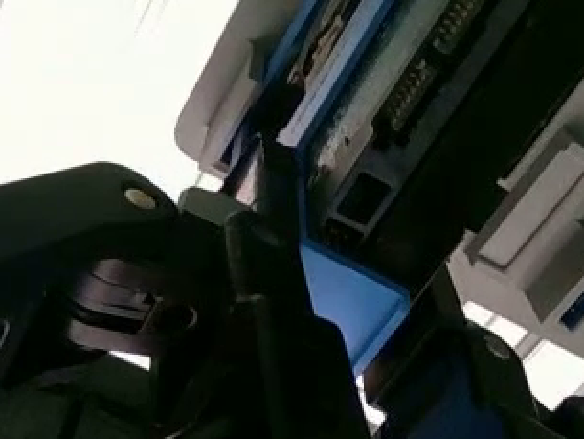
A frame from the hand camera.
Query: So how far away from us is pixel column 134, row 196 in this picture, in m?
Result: 0.110m
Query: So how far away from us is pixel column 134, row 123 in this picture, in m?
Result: 0.278m
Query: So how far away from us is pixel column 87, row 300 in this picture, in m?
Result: 0.104m
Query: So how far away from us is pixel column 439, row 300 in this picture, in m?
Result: 0.134m
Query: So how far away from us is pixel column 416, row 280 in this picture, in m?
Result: 0.123m
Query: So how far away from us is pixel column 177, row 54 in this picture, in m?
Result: 0.266m
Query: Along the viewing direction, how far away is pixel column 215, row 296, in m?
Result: 0.111m
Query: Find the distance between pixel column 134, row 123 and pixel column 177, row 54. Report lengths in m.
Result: 0.030m
